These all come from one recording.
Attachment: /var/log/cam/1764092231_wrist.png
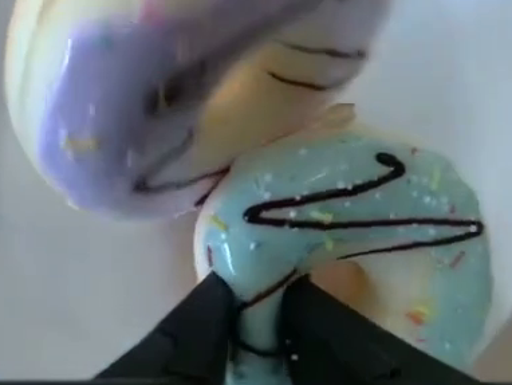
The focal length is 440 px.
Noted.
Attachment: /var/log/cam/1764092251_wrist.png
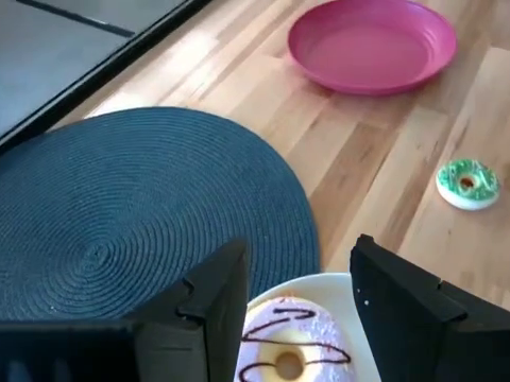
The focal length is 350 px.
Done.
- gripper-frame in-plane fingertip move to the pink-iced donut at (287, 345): Left 0.1 cm; down 11.6 cm.
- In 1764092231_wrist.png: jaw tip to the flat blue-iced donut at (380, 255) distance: 3.0 cm.
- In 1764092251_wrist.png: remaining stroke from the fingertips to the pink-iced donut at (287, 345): 8.4 cm.
